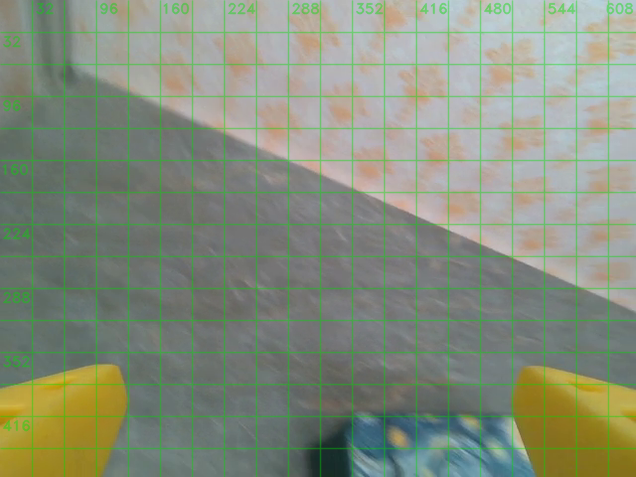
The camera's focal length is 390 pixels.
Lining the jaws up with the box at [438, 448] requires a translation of 85 millimeters to the right and 177 millimeters down.
